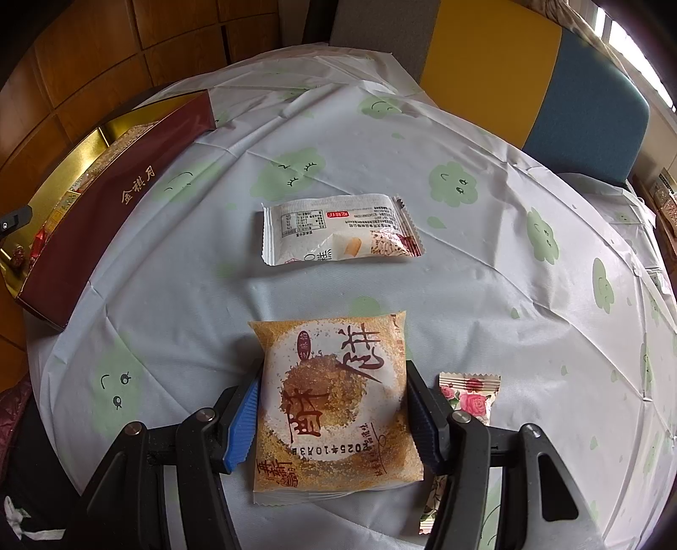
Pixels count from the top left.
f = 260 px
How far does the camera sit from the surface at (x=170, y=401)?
10.6cm.
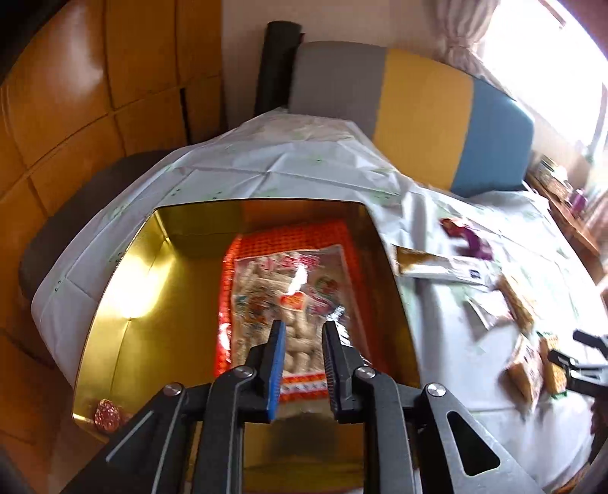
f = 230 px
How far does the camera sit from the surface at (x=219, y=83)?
96.7cm.
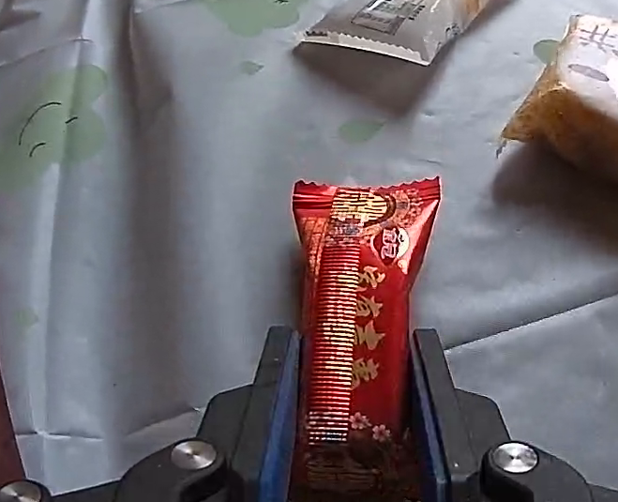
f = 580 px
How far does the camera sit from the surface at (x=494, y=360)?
12.7cm.
